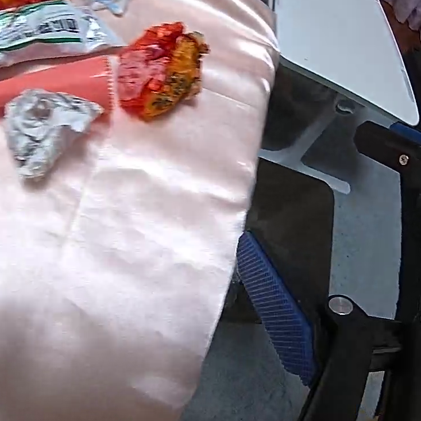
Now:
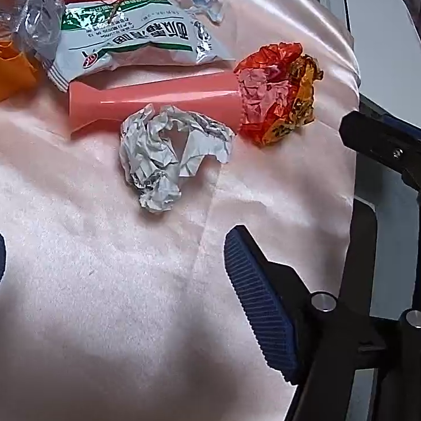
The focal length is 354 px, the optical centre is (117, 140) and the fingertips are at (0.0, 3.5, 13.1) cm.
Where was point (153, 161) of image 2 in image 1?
[28, 136]
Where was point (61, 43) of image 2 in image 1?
out of view
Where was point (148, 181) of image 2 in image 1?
[27, 153]
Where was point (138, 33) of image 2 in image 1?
[31, 32]
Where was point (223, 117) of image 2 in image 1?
[93, 95]
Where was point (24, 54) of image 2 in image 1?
out of view
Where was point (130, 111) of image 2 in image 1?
[12, 97]
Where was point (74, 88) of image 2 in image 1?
out of view
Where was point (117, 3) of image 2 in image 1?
[18, 9]
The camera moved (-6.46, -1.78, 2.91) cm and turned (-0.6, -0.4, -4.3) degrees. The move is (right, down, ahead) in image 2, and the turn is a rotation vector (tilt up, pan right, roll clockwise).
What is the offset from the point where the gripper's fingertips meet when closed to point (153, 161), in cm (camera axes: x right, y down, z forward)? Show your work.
In image 1: (28, 136)
Lens distortion: small
Corrected for the turn = (28, 136) rotated by (0.6, 0.4, 4.3) degrees = (31, 126)
Parallax in x = 31 - 153 = -122 px
Pixels from centre = 31 - 117 = -86 px
Depth = (focal length * move right - pixels from centre * move ahead) / parallax = (354 * (-6.46) - (-86) * 2.91) / (-122) = (-2286.84 - (-250.26)) / (-122) = -2036.58 / (-122) = 16.7 cm
Right of the camera = (x - centre x) * depth / focal length = (153 - 117) * 16.7 / 354 = 1.7 cm
Down from the camera = (y - centre y) * depth / focal length = (161 - 140) * 16.7 / 354 = 1.0 cm
From the fingertips = (right, down, depth) - fingertips = (1.7, 1.0, 16.7) - (0.0, 3.5, 13.1) = (1.7, -2.5, 3.6) cm
Between the fingers? no
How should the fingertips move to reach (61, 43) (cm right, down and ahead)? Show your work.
In image 1: out of view, so can't triangulate
Estimated depth ~ 19.4 cm
Right of the camera ~ -3.2 cm
Down from the camera ~ -5.5 cm
From the fingertips = (right, down, depth) - fingertips = (-3.2, -5.5, 19.4) - (0.0, 3.5, 13.1) = (-3.2, -9.0, 6.3) cm
Between the fingers? no
